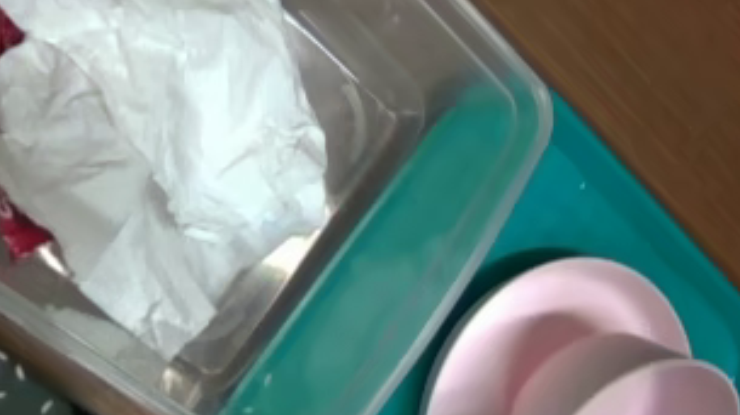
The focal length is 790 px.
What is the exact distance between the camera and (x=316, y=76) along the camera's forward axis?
0.38 meters

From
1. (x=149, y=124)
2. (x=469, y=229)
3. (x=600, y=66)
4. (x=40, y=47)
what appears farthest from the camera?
(x=600, y=66)

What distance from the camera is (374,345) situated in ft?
1.06

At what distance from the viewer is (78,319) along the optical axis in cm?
32.3

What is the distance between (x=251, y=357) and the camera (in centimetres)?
37.2

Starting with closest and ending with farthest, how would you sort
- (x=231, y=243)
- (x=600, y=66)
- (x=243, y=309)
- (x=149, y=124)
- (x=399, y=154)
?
1. (x=149, y=124)
2. (x=231, y=243)
3. (x=243, y=309)
4. (x=399, y=154)
5. (x=600, y=66)

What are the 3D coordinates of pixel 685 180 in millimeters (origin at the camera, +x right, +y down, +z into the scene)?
(190, -17, 510)

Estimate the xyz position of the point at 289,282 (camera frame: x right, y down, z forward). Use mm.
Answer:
(-39, 36, 376)

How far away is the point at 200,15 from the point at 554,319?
0.863 ft

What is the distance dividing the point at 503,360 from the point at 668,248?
0.13 metres

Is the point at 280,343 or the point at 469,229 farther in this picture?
the point at 280,343

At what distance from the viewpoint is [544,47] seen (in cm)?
45.1

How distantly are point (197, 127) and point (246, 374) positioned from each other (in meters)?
0.13

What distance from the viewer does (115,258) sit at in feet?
0.99

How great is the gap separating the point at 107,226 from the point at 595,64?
0.30 metres

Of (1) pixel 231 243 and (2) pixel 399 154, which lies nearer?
(1) pixel 231 243

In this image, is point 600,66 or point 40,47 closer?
point 40,47

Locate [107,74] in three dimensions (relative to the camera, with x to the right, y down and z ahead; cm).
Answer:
(-9.7, -5.0, 28.2)

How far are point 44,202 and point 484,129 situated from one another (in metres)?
0.19

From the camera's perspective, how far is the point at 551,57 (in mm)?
454

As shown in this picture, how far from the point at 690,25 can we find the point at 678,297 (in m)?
0.17

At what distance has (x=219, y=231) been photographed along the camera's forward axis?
1.104ft

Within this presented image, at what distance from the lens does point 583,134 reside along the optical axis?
44.7cm
